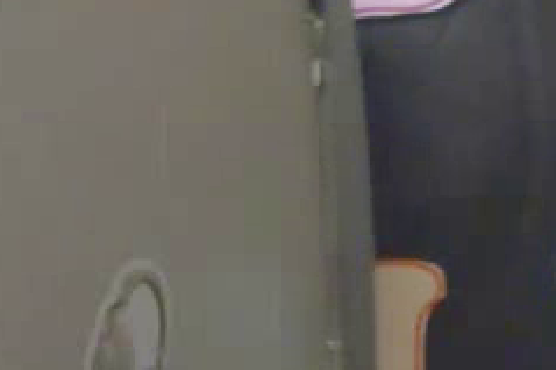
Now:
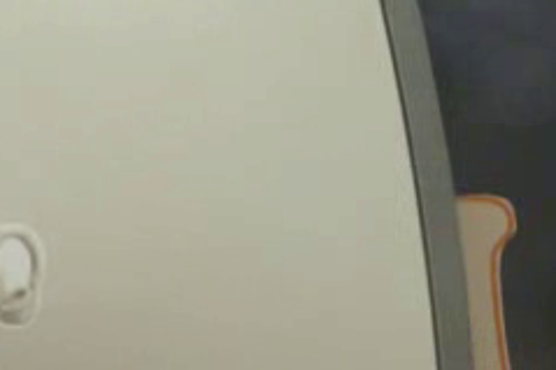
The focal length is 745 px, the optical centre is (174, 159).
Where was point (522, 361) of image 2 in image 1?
out of view
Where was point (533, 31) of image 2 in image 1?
[483, 106]
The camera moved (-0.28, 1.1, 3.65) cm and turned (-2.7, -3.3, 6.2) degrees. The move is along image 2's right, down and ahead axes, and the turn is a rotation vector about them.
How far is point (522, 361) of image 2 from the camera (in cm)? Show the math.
Same point in image 1: out of view, so can't triangulate
Depth by eye ≈ 62.4 cm
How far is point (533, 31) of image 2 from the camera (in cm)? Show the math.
Same point in image 1: (483, 106)
Lens distortion: too large to triangulate
Depth by eye ≈ 65.5 cm
